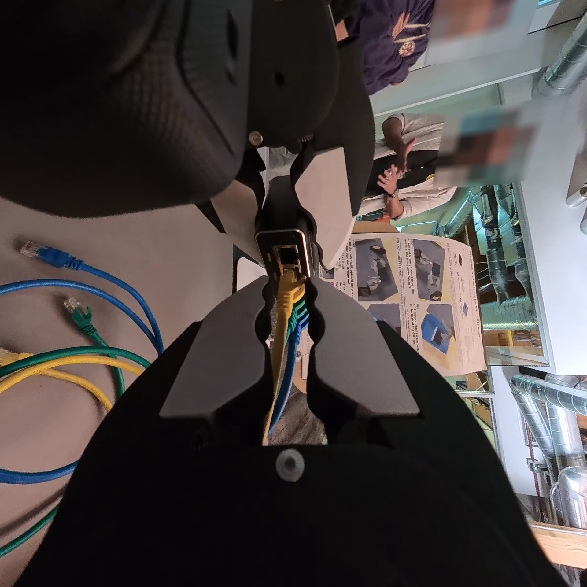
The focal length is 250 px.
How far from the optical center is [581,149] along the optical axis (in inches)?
88.95

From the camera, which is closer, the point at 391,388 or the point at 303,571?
the point at 303,571

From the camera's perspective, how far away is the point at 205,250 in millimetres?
437

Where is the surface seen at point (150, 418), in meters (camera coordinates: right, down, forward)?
(-0.036, 0.032, 0.062)

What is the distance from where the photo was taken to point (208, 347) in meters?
0.084

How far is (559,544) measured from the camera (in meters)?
1.947

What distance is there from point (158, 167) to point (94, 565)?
0.062 metres

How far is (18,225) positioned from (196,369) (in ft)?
0.826

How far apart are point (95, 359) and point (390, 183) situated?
55.74 inches

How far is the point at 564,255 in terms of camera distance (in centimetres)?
219.6

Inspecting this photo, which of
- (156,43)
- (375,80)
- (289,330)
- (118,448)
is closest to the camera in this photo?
(156,43)

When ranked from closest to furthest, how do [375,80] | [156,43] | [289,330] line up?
[156,43] → [289,330] → [375,80]

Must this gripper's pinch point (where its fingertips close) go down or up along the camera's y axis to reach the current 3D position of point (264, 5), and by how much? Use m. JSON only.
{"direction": "up", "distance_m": 0.081}

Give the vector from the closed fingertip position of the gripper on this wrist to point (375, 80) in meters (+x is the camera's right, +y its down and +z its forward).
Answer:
(0.351, -0.903, 0.909)

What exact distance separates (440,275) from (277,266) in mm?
475

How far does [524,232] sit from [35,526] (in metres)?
3.354

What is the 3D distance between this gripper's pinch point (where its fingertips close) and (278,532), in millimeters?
114

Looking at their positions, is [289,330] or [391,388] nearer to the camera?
[391,388]

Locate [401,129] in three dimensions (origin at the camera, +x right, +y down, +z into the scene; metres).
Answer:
(0.598, -0.906, 1.360)

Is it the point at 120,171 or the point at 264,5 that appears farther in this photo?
the point at 264,5

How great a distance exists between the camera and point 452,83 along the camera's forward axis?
2.584 m

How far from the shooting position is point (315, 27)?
7.8 centimetres

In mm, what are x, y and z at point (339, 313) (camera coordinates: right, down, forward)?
(19, 8, 99)

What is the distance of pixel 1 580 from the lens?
0.604 ft

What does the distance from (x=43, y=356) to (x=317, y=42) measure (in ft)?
0.827

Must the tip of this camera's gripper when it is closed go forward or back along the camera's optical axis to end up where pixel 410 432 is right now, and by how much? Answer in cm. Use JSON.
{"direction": "back", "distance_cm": 8.6}

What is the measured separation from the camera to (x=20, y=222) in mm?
207
